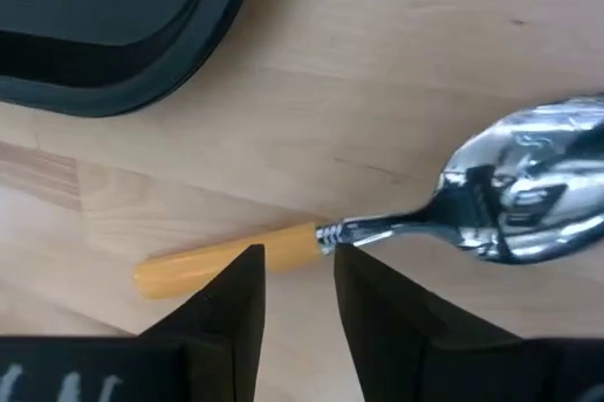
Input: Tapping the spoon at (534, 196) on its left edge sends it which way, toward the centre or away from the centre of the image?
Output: away from the centre
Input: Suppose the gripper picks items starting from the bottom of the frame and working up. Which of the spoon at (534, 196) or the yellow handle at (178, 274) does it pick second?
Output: the spoon
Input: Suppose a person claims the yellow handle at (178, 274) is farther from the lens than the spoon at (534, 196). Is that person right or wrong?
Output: right
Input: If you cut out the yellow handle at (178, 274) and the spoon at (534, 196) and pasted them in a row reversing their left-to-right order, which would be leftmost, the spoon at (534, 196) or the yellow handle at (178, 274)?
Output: the spoon
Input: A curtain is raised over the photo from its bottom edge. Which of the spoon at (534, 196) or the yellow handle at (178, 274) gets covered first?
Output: the yellow handle
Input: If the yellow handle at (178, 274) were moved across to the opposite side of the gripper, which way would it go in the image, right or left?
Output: right
